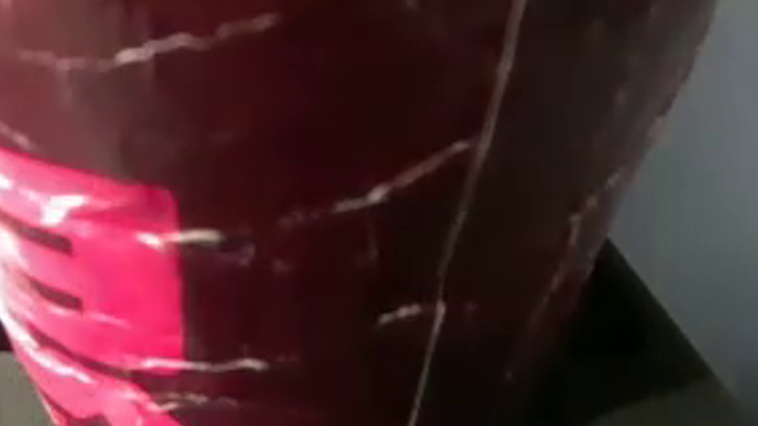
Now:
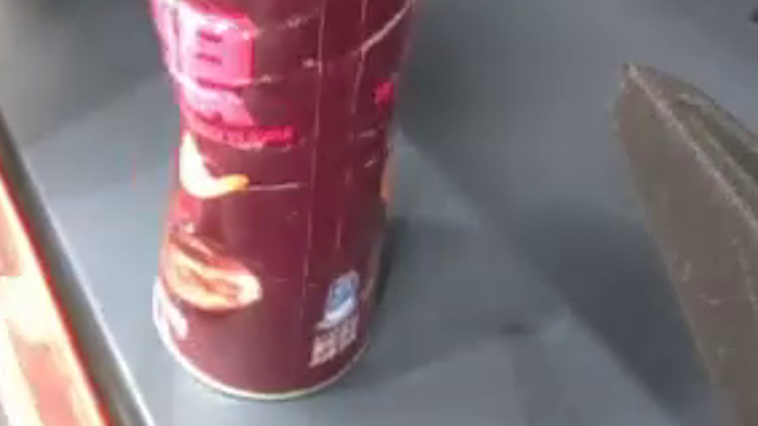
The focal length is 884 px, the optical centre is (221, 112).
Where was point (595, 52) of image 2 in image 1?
[730, 88]
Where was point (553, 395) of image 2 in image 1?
out of view
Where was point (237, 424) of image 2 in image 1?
out of view
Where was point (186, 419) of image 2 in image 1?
out of view
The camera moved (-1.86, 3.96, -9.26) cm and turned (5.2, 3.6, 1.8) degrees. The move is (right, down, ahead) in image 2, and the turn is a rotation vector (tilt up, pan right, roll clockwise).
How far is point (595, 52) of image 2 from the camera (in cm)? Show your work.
Match in image 1: (730, 88)
Lens distortion: small
Corrected for the turn = (730, 88) rotated by (-5.2, -3.6, -1.8) degrees = (659, 153)
Shift in y = 153 - 52 = 101 px
Pixels from centre = 153 - 112 = 41 px
Depth = (focal length · move down - pixels from centre · move ahead) / shift = (884 · 3.96 - 41 · (-9.26)) / 101 = (3500.64 - (-379.66)) / 101 = 3880.3 / 101 = 38.4 cm
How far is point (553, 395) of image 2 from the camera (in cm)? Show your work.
Match in image 1: out of view, so can't triangulate
Estimated depth ≈ 26.8 cm
